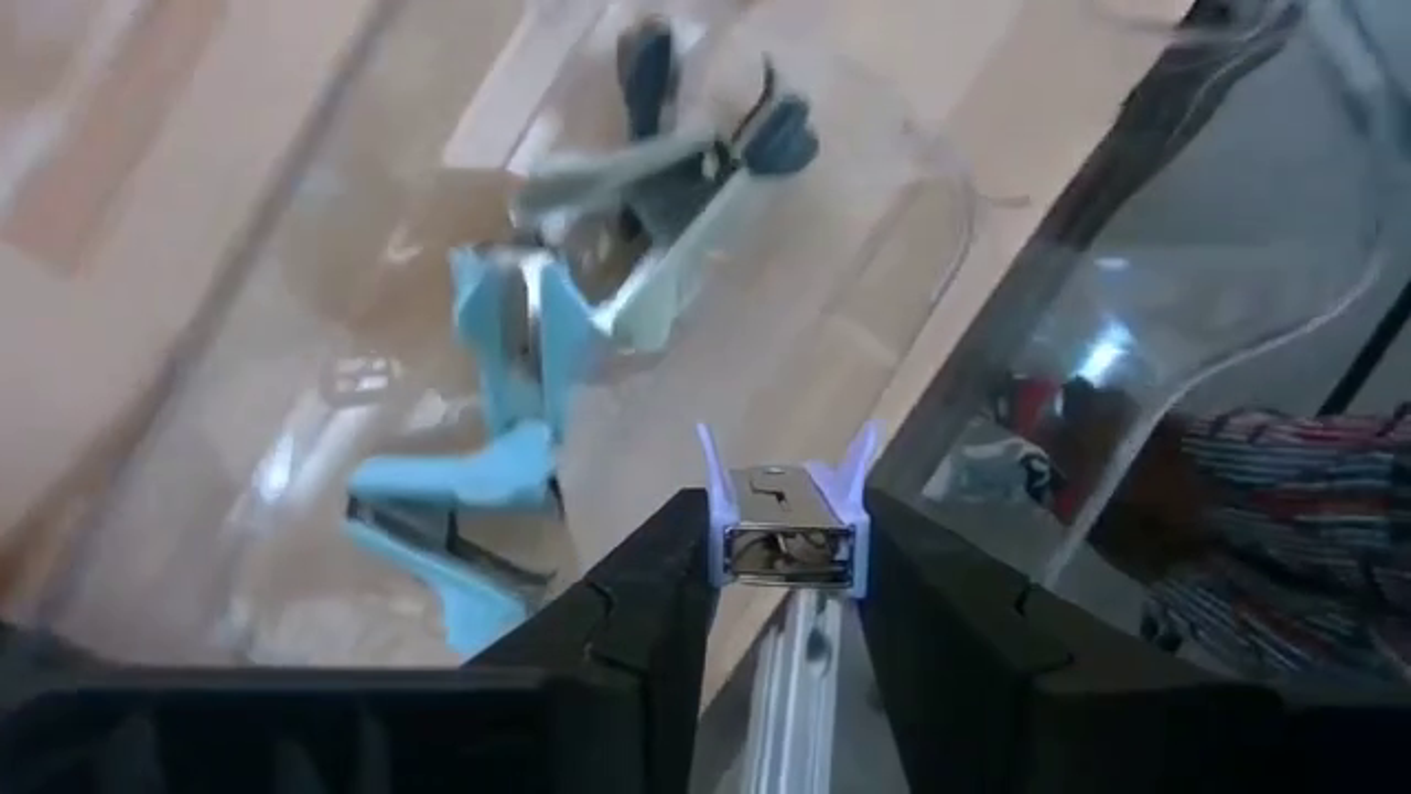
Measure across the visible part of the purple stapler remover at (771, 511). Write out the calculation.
True size ~ 2.0 cm
Endpoints: (710, 513), (865, 509)
Size in pixels = sqrt((865 - 710)**2 + (513 - 509)**2) = 155 px
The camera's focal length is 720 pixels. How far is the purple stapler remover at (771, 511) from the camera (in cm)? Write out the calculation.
Depth = focal length * true size / size in pixels = 720 * 2.0 / 155 = 9.3 cm
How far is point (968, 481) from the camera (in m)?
0.252
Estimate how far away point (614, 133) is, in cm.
19.0
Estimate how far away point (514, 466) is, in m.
0.174
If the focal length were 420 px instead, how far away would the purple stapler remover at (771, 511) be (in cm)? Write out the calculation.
Depth = focal length * true size / size in pixels = 420 * 2.0 / 155 = 5.4 cm
